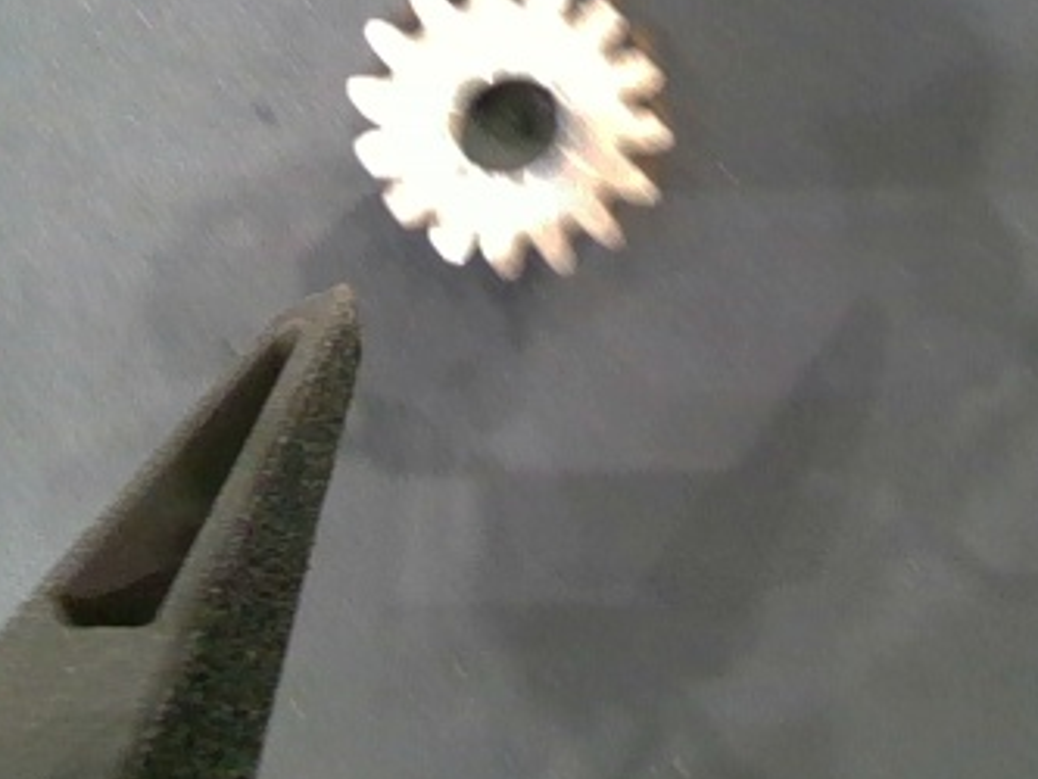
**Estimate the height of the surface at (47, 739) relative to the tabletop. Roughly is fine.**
It's 110 millimetres up.

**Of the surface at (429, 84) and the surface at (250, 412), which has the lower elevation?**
The surface at (429, 84) is lower.

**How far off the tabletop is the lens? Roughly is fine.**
It's 158 millimetres up.

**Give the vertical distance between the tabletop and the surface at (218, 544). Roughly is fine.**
It's 92 millimetres up.

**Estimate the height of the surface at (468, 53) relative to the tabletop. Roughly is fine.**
It's 24 millimetres up.

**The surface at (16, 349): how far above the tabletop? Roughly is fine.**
It's 0 millimetres up.

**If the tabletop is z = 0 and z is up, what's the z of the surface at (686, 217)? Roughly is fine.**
Its height is 0 millimetres.

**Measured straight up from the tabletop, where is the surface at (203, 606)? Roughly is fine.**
It's 98 millimetres up.

